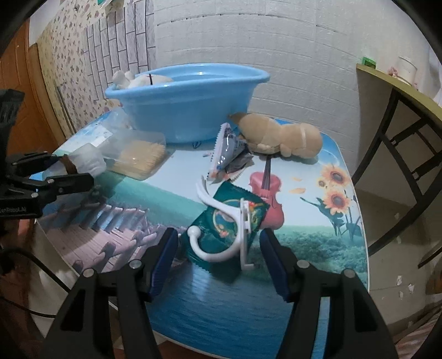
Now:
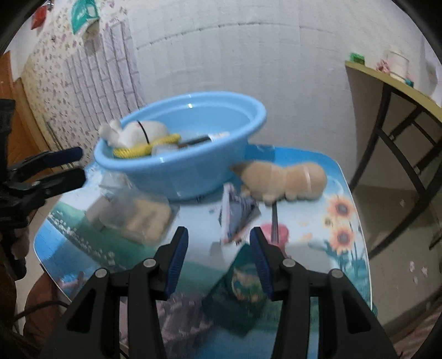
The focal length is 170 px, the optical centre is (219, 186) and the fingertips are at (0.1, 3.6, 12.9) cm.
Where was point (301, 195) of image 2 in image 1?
[296, 154]
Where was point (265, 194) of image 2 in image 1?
[260, 143]
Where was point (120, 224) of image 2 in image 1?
[113, 157]
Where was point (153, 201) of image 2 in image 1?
[151, 142]
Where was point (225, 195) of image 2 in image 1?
[220, 133]
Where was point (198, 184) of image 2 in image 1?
[197, 127]
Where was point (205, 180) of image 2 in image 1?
[204, 123]
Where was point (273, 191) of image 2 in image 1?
[268, 141]
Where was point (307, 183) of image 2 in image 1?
[303, 139]
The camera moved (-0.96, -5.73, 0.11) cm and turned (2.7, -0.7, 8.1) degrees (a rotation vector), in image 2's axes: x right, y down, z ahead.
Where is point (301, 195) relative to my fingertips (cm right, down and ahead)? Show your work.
Same point in image 1: (296, 154)
Lens distortion: too large to triangulate
Depth by eye ≈ 18.8 cm
Right of the camera ≈ 9.9 cm
Down from the camera ≈ 1.1 cm
From the fingertips = (right, down, depth) - fingertips = (9.9, 1.1, 18.8) - (0.1, 3.6, 12.9) = (9.8, -2.5, 5.9) cm
Between the fingers? no
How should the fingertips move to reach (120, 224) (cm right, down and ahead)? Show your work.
Same point in image 1: (113, 157)
Lens distortion: too large to triangulate
Depth by eye ≈ 19.5 cm
Right of the camera ≈ -13.2 cm
Down from the camera ≈ 5.1 cm
From the fingertips = (right, down, depth) - fingertips = (-13.2, 5.1, 19.5) - (0.1, 3.6, 12.9) = (-13.3, 1.5, 6.6) cm
Between the fingers? no
